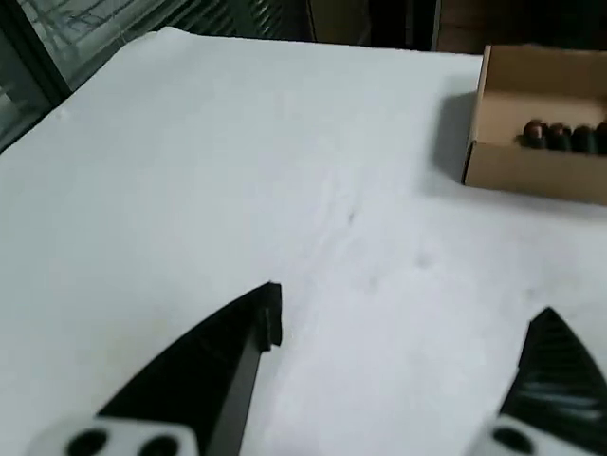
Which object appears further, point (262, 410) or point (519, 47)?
point (519, 47)

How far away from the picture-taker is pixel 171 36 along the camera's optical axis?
632 mm

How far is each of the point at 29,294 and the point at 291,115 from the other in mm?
304

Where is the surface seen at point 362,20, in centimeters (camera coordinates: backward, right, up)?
(-149.2, 20.4, 72.3)

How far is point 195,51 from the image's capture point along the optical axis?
592mm

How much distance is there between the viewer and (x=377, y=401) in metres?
0.266

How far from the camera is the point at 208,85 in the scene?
53.4 cm

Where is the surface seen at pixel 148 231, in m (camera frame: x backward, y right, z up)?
(-0.388, -0.141, -0.002)

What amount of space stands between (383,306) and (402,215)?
0.089 meters

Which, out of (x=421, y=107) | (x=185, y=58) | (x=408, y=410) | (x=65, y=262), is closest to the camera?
(x=408, y=410)

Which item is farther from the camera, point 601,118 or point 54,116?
point 54,116

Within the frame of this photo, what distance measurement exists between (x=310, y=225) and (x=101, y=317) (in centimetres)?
18.3

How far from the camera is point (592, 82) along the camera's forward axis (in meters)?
0.421

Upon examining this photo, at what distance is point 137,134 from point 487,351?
1.361 ft

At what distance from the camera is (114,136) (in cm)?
48.8

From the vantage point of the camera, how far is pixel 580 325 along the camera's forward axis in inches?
11.08

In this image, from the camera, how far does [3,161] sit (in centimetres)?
49.0
